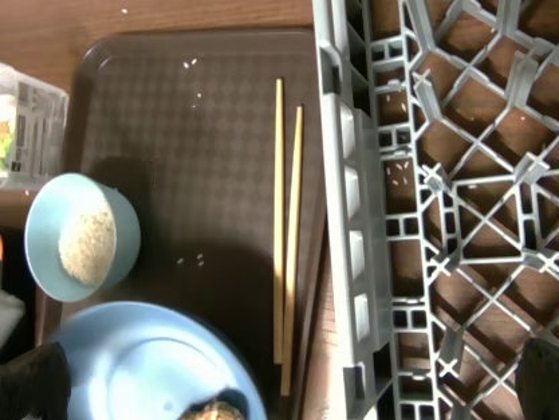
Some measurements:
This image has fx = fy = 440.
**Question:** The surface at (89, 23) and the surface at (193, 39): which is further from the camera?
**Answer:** The surface at (89, 23) is farther.

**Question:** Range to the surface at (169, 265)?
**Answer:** Roughly 16.4 inches from the viewpoint.

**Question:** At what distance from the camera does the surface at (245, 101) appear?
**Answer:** 15.4 inches.

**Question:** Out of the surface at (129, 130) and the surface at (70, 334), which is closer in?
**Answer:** It's the surface at (70, 334).

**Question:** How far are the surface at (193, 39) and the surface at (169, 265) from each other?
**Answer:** Just about 8.5 inches.

